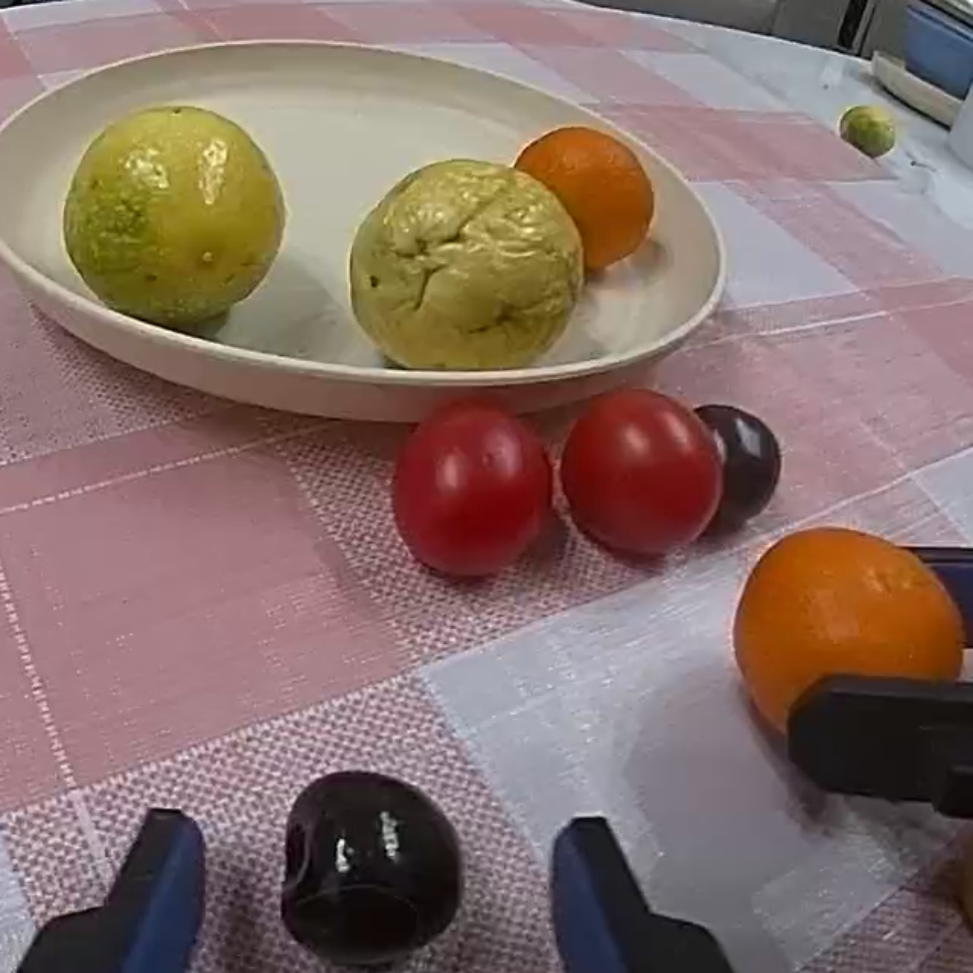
Operator: When pixel columns are numbered from the left, which object has the smaller column index, the yellow-green round fruit located at x=175, y=206 or the small orange located at x=608, y=192?
Robot: The yellow-green round fruit.
Operator: Is the yellow-green round fruit located at x=175, y=206 farther from the right or left edge of the photo?
Robot: Right.
Operator: Scanning the photo bottom row first and moving up, which gets encountered later, the yellow-green round fruit located at x=175, y=206 or the red tomato located at x=472, y=480?
Robot: The yellow-green round fruit.
